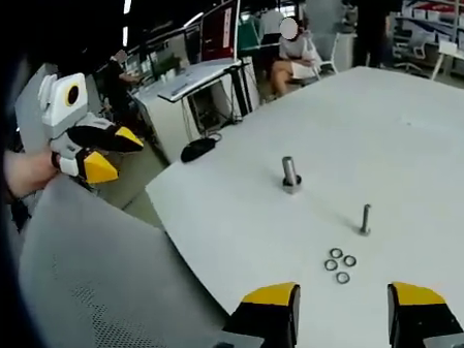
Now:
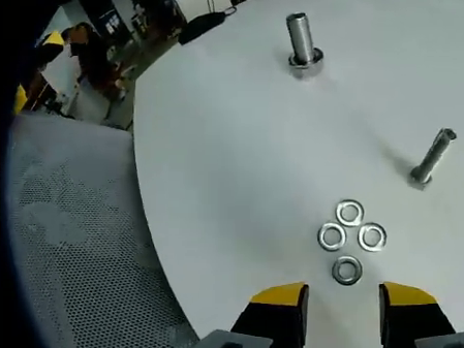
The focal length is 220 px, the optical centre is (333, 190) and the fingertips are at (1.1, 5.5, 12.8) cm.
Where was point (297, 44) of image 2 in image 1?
[287, 175]
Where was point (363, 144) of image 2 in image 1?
[333, 222]
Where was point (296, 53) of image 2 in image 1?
[285, 179]
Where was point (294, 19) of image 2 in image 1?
[286, 160]
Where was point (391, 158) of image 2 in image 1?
[348, 225]
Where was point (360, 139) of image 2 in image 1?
[331, 220]
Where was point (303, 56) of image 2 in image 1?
[291, 181]
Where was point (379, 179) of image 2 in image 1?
[344, 236]
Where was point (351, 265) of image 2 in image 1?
[344, 273]
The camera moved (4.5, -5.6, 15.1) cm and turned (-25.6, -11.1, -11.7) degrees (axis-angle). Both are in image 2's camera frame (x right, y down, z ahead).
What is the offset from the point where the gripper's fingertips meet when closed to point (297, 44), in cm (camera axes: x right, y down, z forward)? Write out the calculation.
Same point in image 1: (287, 175)
Lens distortion: too large to triangulate
Depth: about 16.2 cm
Right of the camera: about -3.3 cm
Down from the camera: about -12.9 cm
Offset = (right, down, depth) - fingertips = (-3.3, -12.9, 16.2) - (1.1, 5.5, 12.8) = (-4.4, -18.4, 3.4) cm
Between the fingers? no
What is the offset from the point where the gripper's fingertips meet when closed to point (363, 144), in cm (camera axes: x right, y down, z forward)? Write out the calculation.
Same point in image 1: (333, 222)
Lens distortion: too large to triangulate
Depth: about 16.1 cm
Right of the camera = (x - centre x) * depth / focal length = (363 - 333) * 16.1 / 220 = 2.2 cm
Down from the camera = (y - centre y) * depth / focal length = (144 - 190) * 16.1 / 220 = -3.4 cm
Offset = (right, down, depth) - fingertips = (2.2, -3.4, 16.1) - (1.1, 5.5, 12.8) = (1.1, -8.9, 3.3) cm
Between the fingers? no
